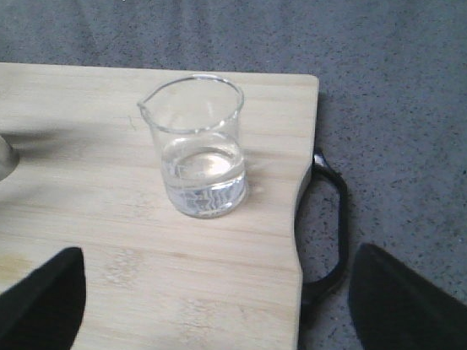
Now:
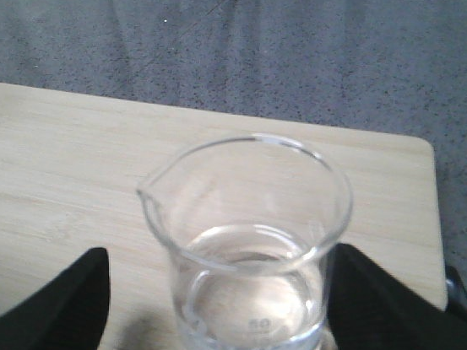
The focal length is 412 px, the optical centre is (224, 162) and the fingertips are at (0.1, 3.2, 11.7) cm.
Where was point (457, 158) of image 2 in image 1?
[341, 87]
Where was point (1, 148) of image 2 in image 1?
[17, 109]
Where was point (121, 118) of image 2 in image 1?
[102, 80]
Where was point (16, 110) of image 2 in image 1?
[19, 82]
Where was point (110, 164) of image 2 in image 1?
[100, 111]
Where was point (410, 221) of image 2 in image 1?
[297, 125]
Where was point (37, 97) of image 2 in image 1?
[33, 70]
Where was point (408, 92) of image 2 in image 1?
[315, 44]
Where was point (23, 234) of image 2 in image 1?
[52, 158]
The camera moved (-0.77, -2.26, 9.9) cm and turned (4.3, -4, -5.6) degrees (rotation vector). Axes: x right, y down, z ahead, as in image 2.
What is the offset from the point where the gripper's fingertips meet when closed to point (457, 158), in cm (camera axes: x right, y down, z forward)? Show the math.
In image 1: (341, 87)
Lens distortion: small
With the camera's turn undone = (341, 87) rotated by (-4.3, 4, 5.6) degrees = (377, 130)
Parallax in x = 377 - 457 = -80 px
Pixels from centre = 377 - 224 = 153 px
Depth = (focal length × move right - pixels from centre × move ahead) / parallax = (412 × (-0.77) - 153 × 9.9) / (-80) = (-317.24 - 1514.7) / (-80) = -1831.94 / (-80) = 22.9 cm
Right of the camera ≈ 12.8 cm
Down from the camera ≈ -0.2 cm
Offset = (right, down, depth) - fingertips = (12.8, -0.2, 22.9) - (0.1, 3.2, 11.7) = (12.7, -3.4, 11.2) cm
Is that point where the fingertips would close? no
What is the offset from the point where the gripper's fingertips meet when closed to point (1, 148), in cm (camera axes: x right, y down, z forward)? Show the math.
In image 1: (17, 109)
Lens distortion: small
With the camera's turn undone = (17, 109) rotated by (-4.3, 4, 5.6) degrees = (58, 124)
Parallax in x = 58 - 1 = 57 px
Pixels from centre = 58 - 224 = -166 px
Depth = (focal length × move right - pixels from centre × move ahead) / parallax = (412 × (-0.77) - (-166) × 9.9) / 57 = (-317.24 - (-1643.4)) / 57 = 1326.16 / 57 = 23.3 cm
Right of the camera ≈ -12.5 cm
Down from the camera ≈ -0.7 cm
Offset = (right, down, depth) - fingertips = (-12.5, -0.7, 23.3) - (0.1, 3.2, 11.7) = (-12.6, -3.9, 11.6) cm
Is that point where the fingertips would close? no
